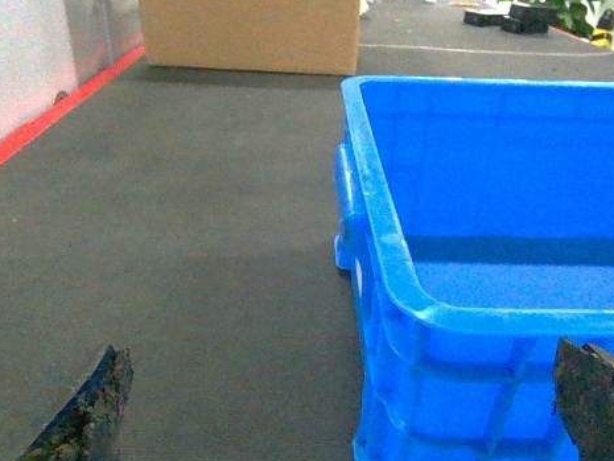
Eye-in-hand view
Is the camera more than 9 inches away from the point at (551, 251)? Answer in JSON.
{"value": true}

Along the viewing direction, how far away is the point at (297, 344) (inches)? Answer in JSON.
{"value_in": 16}

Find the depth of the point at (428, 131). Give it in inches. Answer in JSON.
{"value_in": 19}

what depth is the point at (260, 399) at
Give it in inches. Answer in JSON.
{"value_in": 14}

